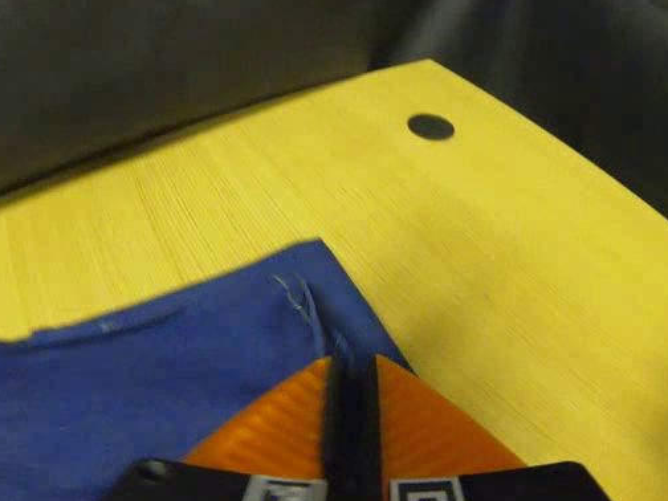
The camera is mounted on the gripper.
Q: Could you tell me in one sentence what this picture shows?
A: A gripper with orange, ridged fingers is held over a piece of blue fabric lying on a yellowish wooden tabletop, with dark material in the background.
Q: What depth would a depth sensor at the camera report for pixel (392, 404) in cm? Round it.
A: 11 cm
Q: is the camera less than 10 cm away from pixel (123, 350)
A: no
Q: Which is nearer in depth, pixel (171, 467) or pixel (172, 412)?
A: pixel (171, 467)
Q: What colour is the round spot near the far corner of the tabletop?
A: The round spot is dark grey, almost black.
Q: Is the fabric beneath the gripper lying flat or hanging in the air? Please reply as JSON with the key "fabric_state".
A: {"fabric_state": "lying flat"}
